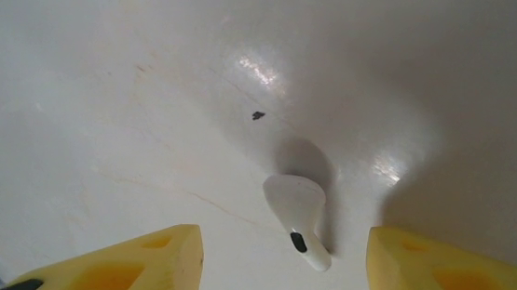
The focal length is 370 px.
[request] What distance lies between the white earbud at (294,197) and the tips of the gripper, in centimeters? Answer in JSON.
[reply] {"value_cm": 1.2}
